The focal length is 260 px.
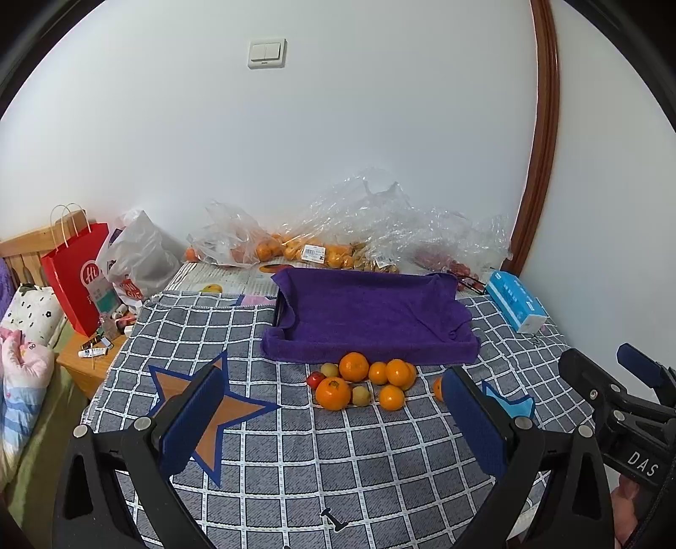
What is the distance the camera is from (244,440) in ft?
0.82

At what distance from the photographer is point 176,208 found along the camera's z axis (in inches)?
23.50

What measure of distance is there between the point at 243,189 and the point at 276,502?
25.31 inches

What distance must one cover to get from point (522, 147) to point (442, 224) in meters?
0.48

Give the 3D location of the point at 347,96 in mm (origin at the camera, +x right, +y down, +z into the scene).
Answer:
(32, -463, 482)

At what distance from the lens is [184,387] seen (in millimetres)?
292

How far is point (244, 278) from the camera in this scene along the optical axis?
1.728 feet

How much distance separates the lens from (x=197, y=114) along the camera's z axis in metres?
0.47

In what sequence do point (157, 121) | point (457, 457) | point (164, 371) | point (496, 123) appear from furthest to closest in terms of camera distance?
point (496, 123)
point (157, 121)
point (164, 371)
point (457, 457)

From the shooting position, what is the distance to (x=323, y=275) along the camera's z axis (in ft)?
1.69

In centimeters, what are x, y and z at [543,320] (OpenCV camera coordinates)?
(46.3, 5.9, 43.3)

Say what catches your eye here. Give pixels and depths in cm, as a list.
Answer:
- fruits (361, 397): 30.6 cm
- tray (372, 312): 47.2 cm

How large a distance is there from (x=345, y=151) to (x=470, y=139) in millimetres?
347

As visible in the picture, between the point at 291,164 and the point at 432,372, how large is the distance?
543 millimetres

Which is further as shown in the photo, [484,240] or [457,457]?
[484,240]

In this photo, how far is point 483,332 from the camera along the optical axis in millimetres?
443

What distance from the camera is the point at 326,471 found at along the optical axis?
233 mm

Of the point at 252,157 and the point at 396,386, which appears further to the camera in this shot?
the point at 252,157
